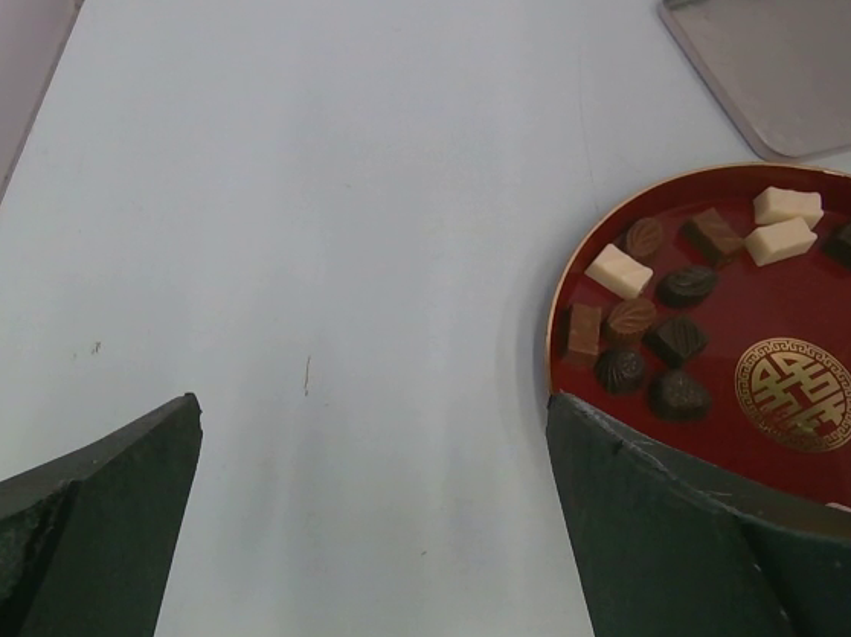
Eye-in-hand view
If you kept only the pixel columns with index below width / 2, would the part of the red plate at (781,323) still be visible? no
In a left-to-right scan of the image, is the red plate at (781,323) met after or before the midpoint? after
